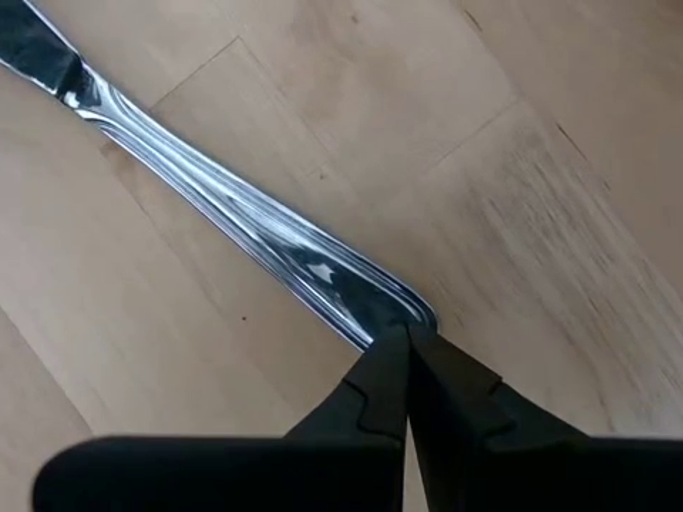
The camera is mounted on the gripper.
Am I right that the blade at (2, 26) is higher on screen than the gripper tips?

Yes

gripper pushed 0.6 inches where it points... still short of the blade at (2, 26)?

Yes

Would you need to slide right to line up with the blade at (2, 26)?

No

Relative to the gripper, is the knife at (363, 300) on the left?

Yes

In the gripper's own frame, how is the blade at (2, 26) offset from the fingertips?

Left: 3.9 inches, up: 2.7 inches, forward: 1.2 inches

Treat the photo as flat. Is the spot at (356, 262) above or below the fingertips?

Above

